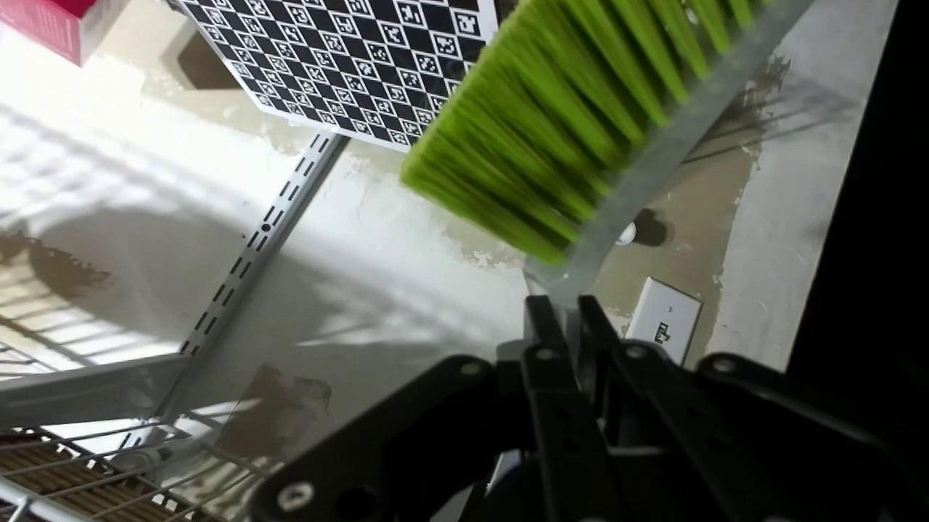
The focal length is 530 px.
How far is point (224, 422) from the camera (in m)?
0.533
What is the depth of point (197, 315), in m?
0.548
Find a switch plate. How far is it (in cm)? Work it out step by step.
Position in the image: (665, 314)
Endpoints: (635, 309), (692, 331)
Size in pixels = √((692 - 635)² + (331 - 309)²) = 61 px
Real size ≈ 6.8 cm
Distance from the camera = focal length · real size / size in pixels = 530 · 6.8 / 61 = 59.1 cm
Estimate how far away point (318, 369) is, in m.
0.555
